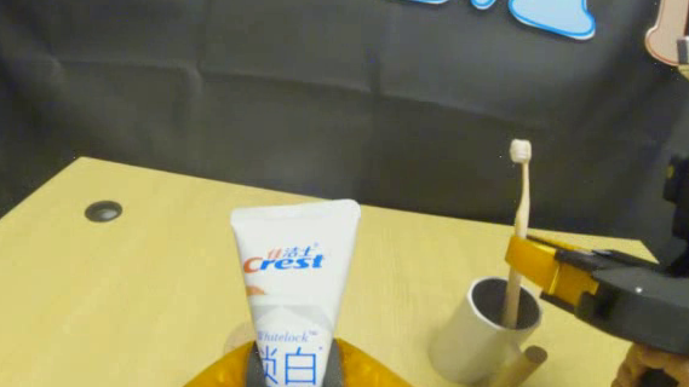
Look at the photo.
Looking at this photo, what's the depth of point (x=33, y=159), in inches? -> 31.8 in
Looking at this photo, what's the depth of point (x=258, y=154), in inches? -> 30.6 in
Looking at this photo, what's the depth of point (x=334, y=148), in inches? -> 30.2 in
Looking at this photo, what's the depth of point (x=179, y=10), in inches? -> 25.1 in
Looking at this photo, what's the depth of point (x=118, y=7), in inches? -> 24.7 in
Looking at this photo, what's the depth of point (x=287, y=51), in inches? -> 26.7 in
